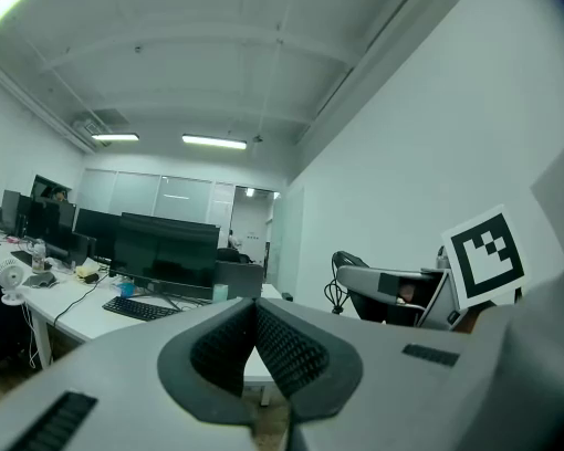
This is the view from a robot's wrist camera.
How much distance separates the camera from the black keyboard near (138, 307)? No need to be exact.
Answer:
It's about 0.6 m away.
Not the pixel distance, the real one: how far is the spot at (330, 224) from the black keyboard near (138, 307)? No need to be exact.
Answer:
Around 2.1 m, point to point.
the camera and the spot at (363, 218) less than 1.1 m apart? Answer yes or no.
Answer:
No.
